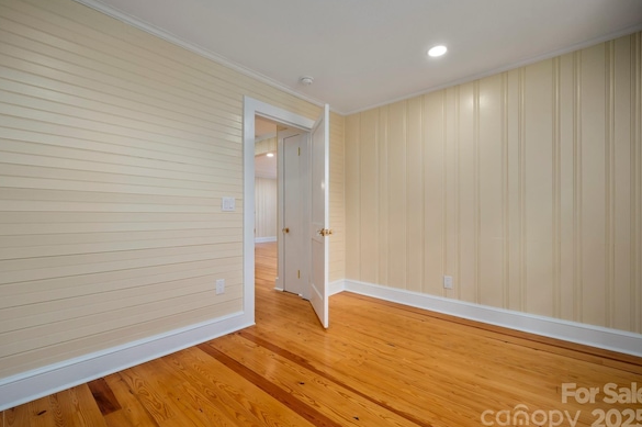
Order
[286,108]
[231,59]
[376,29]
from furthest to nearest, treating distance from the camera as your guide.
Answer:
[286,108] > [231,59] > [376,29]

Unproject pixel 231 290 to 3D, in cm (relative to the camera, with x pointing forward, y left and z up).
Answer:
(261, 85, -73)

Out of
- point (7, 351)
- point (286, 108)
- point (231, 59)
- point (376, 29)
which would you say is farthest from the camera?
point (286, 108)

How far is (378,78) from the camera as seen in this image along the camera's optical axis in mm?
2912

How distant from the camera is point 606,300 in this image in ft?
7.21

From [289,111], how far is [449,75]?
1.73 meters

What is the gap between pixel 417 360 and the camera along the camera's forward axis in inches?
81.5

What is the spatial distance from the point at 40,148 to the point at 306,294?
9.38 ft

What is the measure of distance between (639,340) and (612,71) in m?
2.10

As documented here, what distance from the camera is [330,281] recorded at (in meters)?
3.77

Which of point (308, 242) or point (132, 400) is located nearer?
point (132, 400)

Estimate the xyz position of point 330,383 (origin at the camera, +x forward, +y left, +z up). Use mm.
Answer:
(1785, -64, -1104)

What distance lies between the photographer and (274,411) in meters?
1.54

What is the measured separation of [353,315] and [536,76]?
2898 millimetres

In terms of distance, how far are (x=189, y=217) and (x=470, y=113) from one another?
2.92 m

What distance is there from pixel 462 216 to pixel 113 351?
324 cm

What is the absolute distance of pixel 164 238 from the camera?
2184mm

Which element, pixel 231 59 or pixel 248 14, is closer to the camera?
pixel 248 14

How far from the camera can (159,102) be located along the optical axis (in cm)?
217

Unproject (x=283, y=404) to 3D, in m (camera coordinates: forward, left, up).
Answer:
(1.59, 0.22, -1.11)

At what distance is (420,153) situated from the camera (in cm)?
322

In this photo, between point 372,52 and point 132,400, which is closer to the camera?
point 132,400

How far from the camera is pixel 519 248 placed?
258 centimetres
